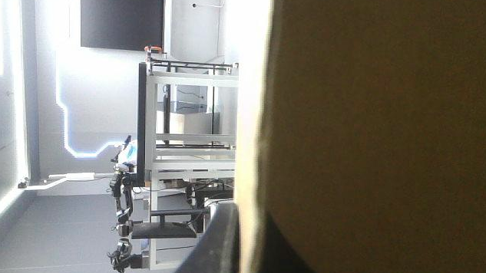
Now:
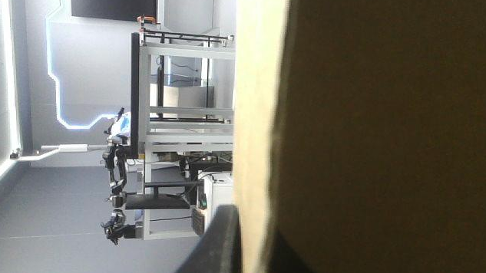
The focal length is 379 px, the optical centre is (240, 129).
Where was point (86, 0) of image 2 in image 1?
[95, 31]
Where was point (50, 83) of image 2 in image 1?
[58, 112]
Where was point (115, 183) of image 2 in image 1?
[122, 212]
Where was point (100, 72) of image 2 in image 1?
[108, 101]
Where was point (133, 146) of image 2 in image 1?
[139, 174]
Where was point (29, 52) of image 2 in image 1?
[39, 82]
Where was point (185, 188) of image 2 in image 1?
[191, 216]
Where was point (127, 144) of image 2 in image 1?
[134, 172]
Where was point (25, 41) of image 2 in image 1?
[35, 72]
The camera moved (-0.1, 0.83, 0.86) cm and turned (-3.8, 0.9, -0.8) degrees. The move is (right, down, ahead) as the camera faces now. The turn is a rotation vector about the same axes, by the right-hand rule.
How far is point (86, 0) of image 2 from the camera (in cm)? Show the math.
Match in image 1: (95, 31)
Lens distortion: small
Without the rotation = (95, 31) rotated by (3.8, -0.9, 0.8) degrees = (87, 1)
Parallax in x = 87 - 86 = 1 px, too small to triangulate
Estimated depth: about 502.8 cm
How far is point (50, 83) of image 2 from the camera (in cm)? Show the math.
Match in image 1: (58, 112)
Lens distortion: small
Without the rotation = (58, 112) rotated by (3.8, -0.9, 0.8) degrees = (50, 84)
Parallax in y = 84 - 83 = 1 px, too small to triangulate
Estimated depth: about 523.0 cm
